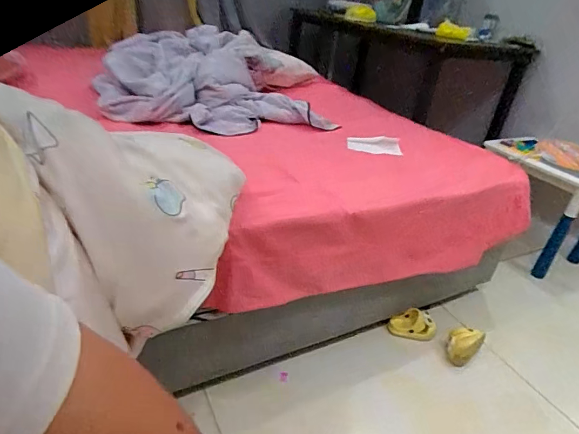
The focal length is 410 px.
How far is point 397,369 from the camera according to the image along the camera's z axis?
107.4 centimetres

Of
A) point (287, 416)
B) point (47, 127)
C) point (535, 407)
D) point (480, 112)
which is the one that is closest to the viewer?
point (47, 127)

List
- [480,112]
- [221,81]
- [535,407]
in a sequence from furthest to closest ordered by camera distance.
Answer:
[480,112] → [221,81] → [535,407]

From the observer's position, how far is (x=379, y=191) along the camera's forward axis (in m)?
1.158

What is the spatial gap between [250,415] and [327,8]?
2133 millimetres

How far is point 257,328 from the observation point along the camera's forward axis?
858 mm

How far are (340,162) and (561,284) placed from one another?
3.399 feet

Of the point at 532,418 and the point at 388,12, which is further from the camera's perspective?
the point at 388,12

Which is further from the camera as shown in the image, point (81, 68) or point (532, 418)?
point (81, 68)

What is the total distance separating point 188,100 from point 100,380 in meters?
1.073

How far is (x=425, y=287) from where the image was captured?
1146 mm

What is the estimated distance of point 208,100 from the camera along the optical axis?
1.244 meters

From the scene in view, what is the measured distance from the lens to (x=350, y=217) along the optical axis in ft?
2.798

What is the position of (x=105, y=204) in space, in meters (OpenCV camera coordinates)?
(-0.261, -0.017, 0.575)

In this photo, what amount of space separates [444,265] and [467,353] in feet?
0.841

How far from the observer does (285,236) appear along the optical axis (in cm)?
80.1

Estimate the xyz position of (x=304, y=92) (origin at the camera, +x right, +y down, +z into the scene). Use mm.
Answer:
(64, -521, 1697)

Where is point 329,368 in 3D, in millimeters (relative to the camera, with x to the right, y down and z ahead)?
(103, 395, 1053)

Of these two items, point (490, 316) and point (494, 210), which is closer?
point (494, 210)

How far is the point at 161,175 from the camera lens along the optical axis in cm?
64.2

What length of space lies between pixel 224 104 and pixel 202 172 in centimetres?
62.1

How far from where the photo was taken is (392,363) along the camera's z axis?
108.6cm

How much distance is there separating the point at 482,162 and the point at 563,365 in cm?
63.1
